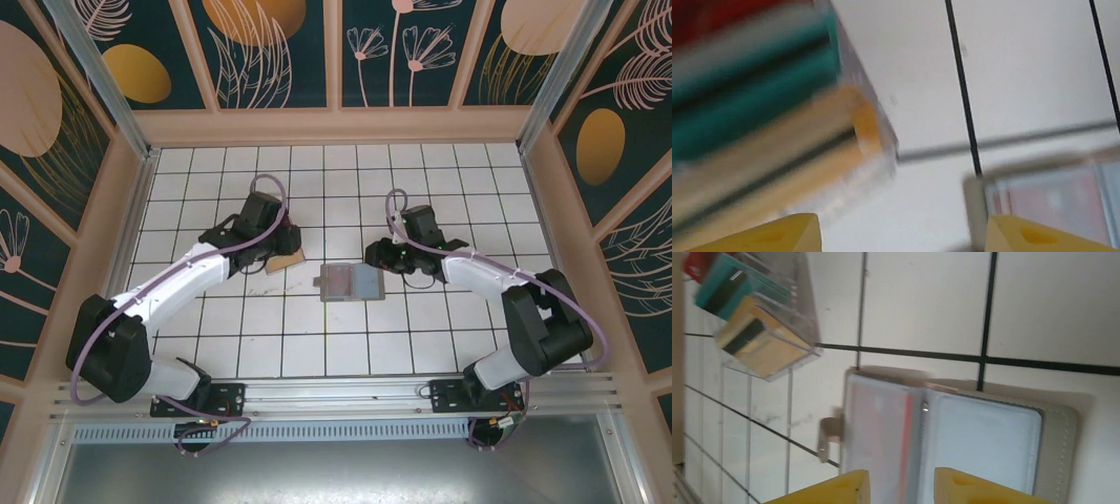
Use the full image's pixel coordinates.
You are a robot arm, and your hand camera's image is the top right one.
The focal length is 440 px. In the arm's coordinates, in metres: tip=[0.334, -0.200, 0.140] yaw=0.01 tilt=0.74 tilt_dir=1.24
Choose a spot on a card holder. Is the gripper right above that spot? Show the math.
Card holder: pixel (1110, 206)
Going straight down, the gripper lands at: (824, 200)
Gap right in the image ≈ 0.161 m
Gap up in the image ≈ -0.006 m
Image right, in the arm's axes = (cos(yaw), sin(yaw)) = (cos(0.01), sin(0.01)) = (1.000, 0.010)
Image up, in the arm's axes = (-sin(yaw), cos(yaw)) = (-0.010, 1.000)
Move = gap right × image right + gap up × image up = 0.161 × (1.000, 0.010) + (-0.006) × (-0.010, 1.000) = (0.161, -0.004) m
New position = tip + move = (0.334, -0.200) + (0.161, -0.004) = (0.495, -0.204) m
Length of the move = √(0.161² + (-0.004)²) = 0.161 m
Lined up (within 0.02 m)? 0.161 ≥ 0.02, so no
